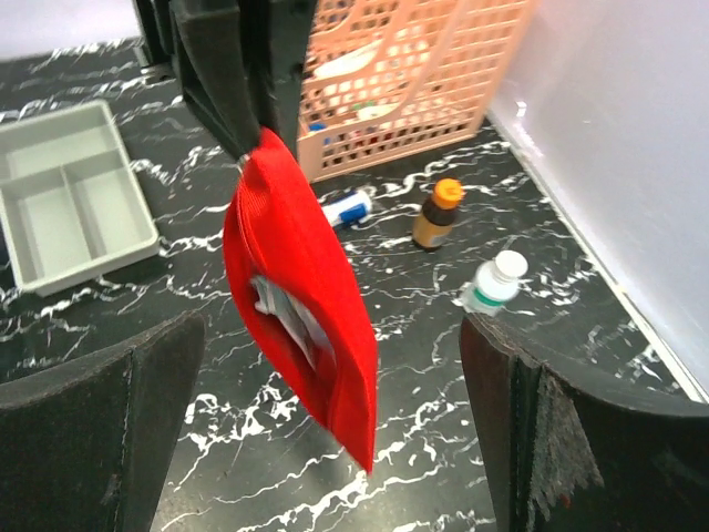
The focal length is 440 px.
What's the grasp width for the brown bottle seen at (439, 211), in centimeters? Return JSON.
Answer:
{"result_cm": 3.9}
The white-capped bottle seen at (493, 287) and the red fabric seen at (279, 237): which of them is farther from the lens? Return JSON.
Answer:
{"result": "white-capped bottle"}
